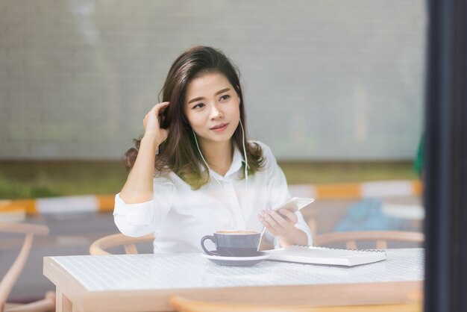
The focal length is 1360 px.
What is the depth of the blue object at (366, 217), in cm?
659.7
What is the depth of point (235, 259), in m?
2.852
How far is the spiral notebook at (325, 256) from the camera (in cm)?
292.9
